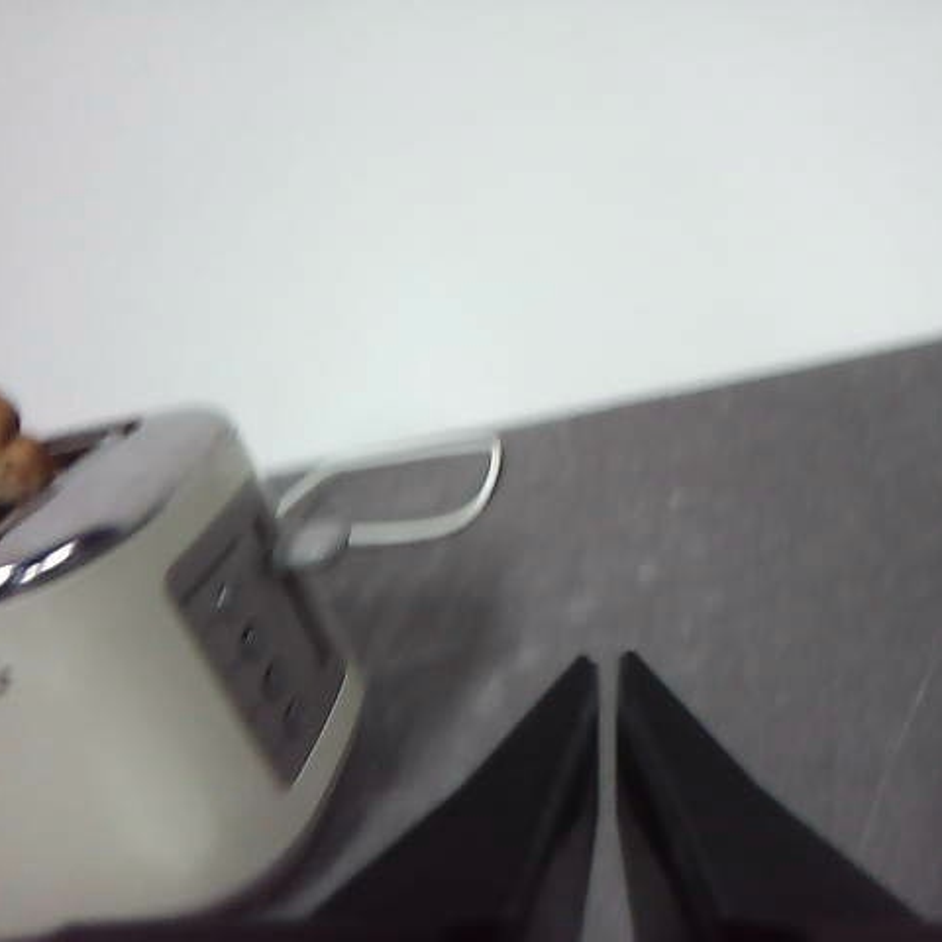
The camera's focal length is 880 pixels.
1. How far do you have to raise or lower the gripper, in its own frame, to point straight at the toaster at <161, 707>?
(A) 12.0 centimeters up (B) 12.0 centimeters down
B
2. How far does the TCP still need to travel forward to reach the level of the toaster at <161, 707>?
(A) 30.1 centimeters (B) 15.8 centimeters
B
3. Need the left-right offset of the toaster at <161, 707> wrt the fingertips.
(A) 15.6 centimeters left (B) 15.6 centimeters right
A
